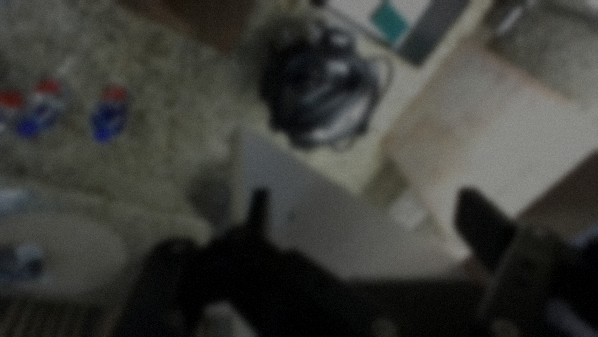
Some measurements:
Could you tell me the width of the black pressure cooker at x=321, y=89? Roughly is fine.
25 centimeters
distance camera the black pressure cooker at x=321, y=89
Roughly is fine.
68 centimeters
